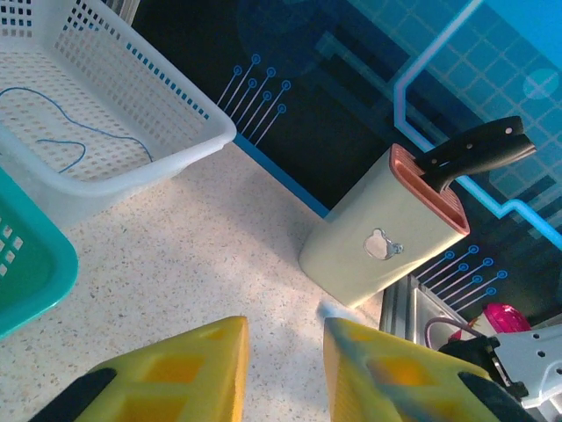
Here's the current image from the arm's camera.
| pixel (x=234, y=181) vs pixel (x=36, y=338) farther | Pixel (x=234, y=181) |
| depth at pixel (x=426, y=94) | 22 inches |
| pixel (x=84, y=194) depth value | 10 inches |
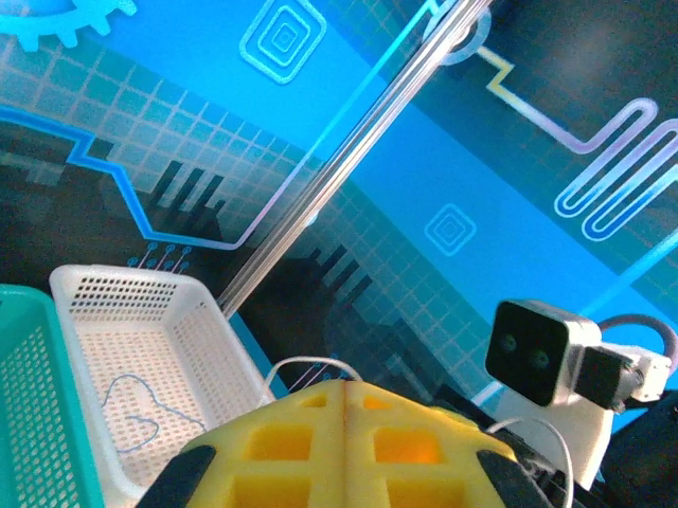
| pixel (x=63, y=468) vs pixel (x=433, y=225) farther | Pixel (x=433, y=225) |
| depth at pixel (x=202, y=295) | 30 inches |
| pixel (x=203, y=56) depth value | 21 inches |
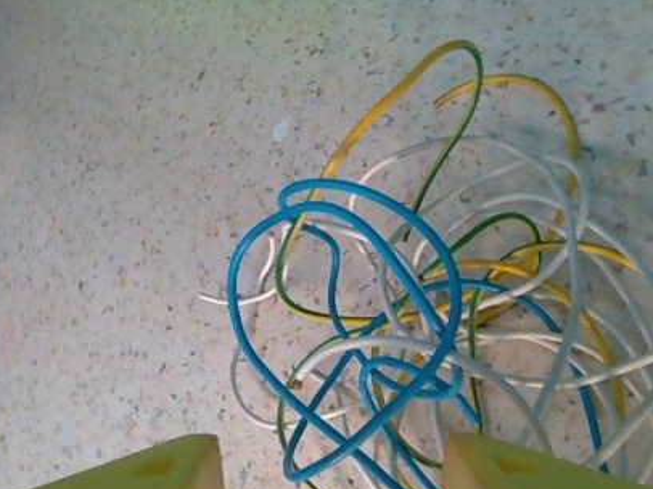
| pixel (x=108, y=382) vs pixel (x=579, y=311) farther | Pixel (x=108, y=382) |
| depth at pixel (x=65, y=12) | 15 inches |
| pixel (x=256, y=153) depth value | 9 inches |
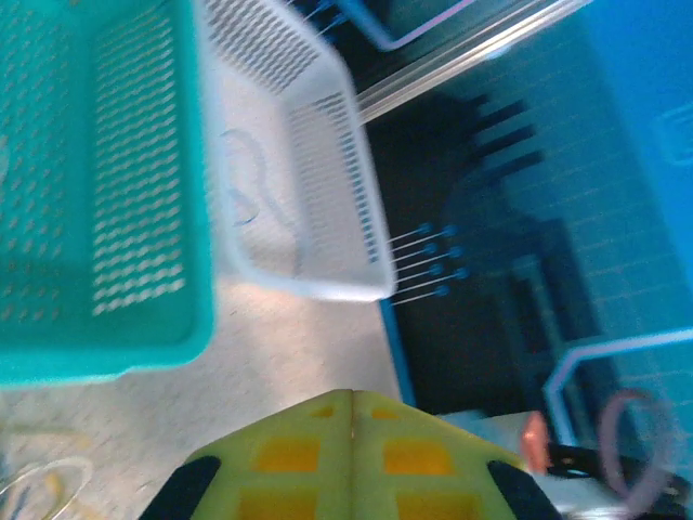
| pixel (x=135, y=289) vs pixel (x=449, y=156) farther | Pixel (x=449, y=156) |
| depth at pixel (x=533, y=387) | 24 inches |
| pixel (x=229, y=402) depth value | 15 inches |
